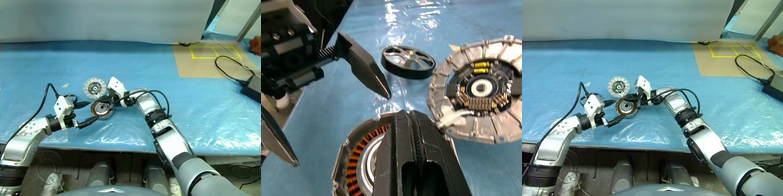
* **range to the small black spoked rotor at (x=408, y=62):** 23.7 cm
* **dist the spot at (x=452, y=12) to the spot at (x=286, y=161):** 52.8 cm
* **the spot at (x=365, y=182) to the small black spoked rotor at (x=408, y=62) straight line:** 17.3 cm
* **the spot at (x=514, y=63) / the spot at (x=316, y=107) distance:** 23.3 cm
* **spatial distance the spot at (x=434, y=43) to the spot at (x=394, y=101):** 19.2 cm
